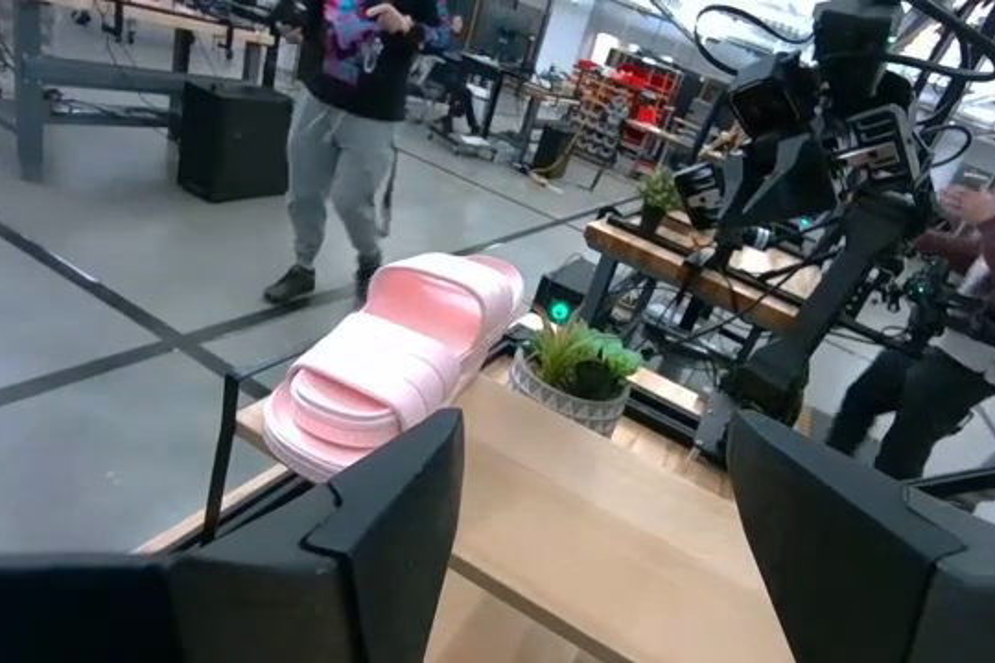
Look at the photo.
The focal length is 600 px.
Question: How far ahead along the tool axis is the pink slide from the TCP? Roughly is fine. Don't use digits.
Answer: Twenty-seven centimetres

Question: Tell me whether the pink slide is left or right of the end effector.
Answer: Left

